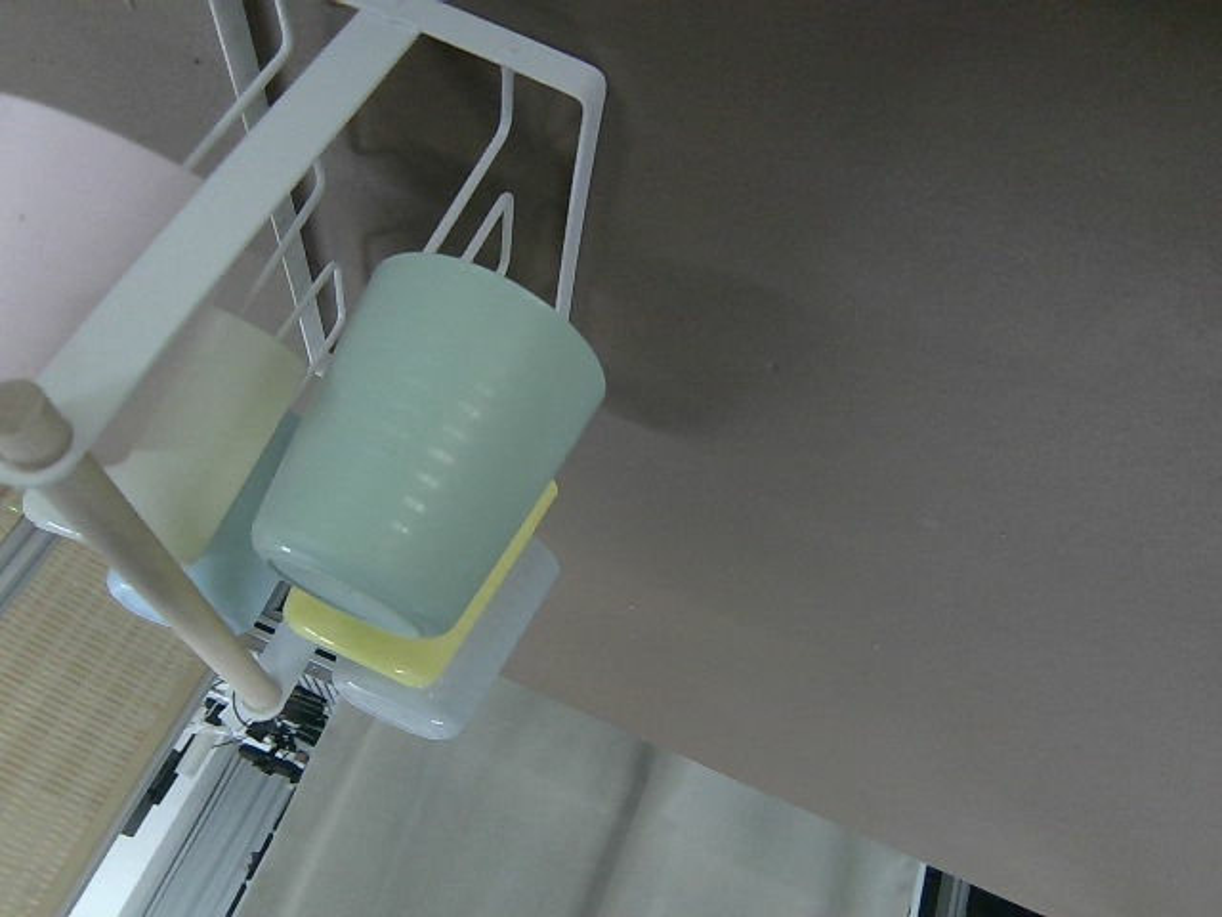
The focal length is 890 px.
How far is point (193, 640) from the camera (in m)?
0.29
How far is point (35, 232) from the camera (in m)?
0.22
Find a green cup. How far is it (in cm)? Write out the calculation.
Position in the image: (461, 392)
Opposite edges: (319, 392), (536, 500)
Apparent size = √((536 − 319)² + (500 − 392)²) = 242 px
Actual size ≈ 6.2 cm
Distance = focal length × actual size / apparent size = 890 × 6.2 / 242 = 22.8 cm
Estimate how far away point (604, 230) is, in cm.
31.9
